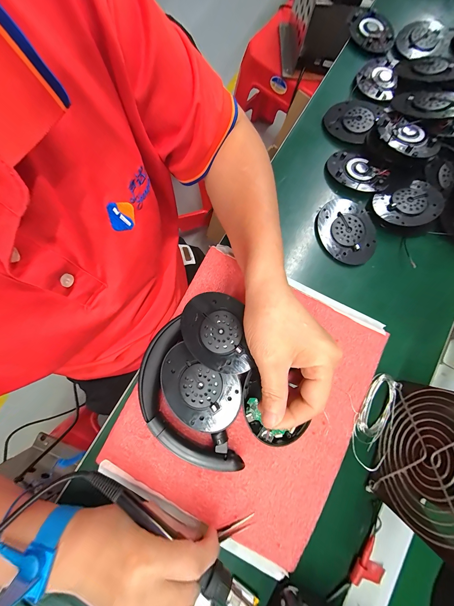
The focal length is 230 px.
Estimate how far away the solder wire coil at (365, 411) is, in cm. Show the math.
Endpoints: (391, 376), (364, 435)
Physical span ≈ 7.0 cm
Span in pixels = √((391 − 364)² + (435 − 376)²) = 65 px
Depth = focal length × physical span / span in pixels = 230 × 7.0 / 65 = 24.8 cm
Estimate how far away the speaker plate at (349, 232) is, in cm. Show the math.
Endpoints: (345, 198), (345, 265)
Physical span ≈ 8.4 cm
Span in pixels = 265 − 198 = 67 px
Depth = focal length × physical span / span in pixels = 230 × 8.4 / 67 = 28.8 cm
